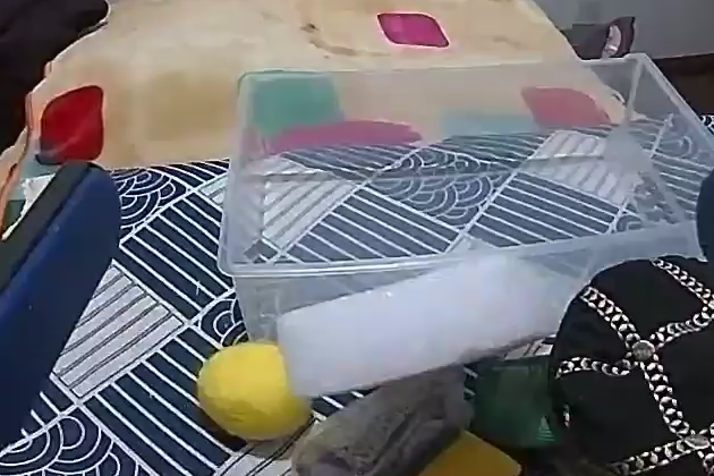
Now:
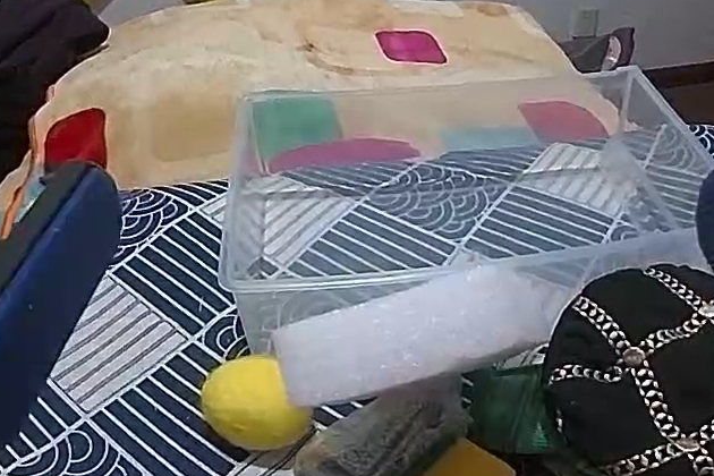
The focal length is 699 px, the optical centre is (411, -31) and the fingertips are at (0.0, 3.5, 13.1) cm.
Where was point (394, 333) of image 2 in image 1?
[397, 321]
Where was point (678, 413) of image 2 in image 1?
[687, 408]
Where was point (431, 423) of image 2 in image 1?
[434, 415]
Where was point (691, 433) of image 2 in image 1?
[701, 430]
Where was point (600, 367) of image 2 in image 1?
[608, 360]
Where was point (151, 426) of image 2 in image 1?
[145, 413]
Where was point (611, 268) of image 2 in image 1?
[617, 259]
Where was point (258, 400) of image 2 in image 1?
[257, 389]
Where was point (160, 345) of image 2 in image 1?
[155, 329]
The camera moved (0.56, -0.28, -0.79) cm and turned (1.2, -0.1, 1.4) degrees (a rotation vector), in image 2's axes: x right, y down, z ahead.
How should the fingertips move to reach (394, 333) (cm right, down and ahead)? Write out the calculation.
Match in image 1: (397, 321)
Lens distortion: too large to triangulate
Depth ~ 19.5 cm
Right of the camera ~ -0.5 cm
Down from the camera ~ 11.2 cm
Offset = (right, down, depth) - fingertips = (-0.5, 11.2, 19.5) - (0.0, 3.5, 13.1) = (-0.5, 7.7, 6.4) cm
Between the fingers? no
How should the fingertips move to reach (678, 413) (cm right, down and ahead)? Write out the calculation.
Match in image 1: (687, 408)
Lens distortion: too large to triangulate
Depth ~ 20.9 cm
Right of the camera ~ 10.0 cm
Down from the camera ~ 16.6 cm
Offset = (right, down, depth) - fingertips = (10.0, 16.6, 20.9) - (0.0, 3.5, 13.1) = (10.0, 13.1, 7.8) cm
Between the fingers? no
